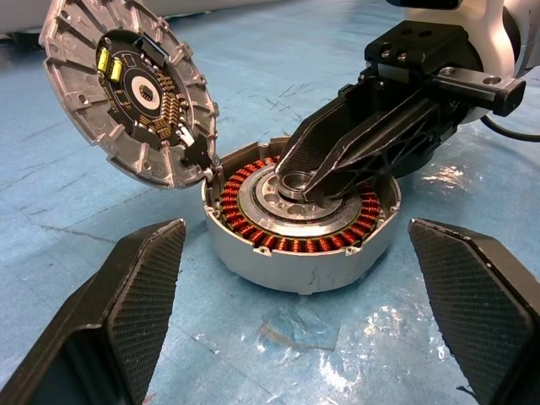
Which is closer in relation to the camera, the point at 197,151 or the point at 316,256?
the point at 316,256

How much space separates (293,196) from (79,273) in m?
0.107

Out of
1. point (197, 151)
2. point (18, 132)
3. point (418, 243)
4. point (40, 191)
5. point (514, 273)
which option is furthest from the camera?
point (18, 132)

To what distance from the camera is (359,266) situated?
0.451 feet

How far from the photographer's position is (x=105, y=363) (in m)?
0.061

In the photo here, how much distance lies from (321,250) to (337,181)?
3.2 centimetres

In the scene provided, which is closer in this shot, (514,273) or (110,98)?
(514,273)

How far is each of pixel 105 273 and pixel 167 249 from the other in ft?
0.070

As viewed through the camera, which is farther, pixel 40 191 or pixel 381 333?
pixel 40 191

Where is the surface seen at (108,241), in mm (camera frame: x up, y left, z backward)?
(-19, 84, -171)

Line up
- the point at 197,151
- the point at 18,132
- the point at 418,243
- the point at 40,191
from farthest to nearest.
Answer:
the point at 18,132
the point at 40,191
the point at 197,151
the point at 418,243

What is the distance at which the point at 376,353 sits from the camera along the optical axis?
0.422ft

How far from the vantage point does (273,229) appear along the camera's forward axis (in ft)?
0.474

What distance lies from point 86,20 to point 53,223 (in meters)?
0.111

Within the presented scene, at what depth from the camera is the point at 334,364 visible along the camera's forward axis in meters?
0.125

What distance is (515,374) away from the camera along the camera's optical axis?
0.202 ft

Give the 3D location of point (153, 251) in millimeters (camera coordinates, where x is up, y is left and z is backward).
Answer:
(-11, 28, -80)

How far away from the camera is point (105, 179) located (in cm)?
21.4

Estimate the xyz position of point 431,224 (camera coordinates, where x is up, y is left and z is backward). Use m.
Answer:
(-0.005, -0.045, -0.093)

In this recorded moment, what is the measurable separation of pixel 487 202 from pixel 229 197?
160 mm

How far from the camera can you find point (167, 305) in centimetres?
9.0

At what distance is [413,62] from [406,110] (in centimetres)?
2.0

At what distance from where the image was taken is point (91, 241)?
0.171 m
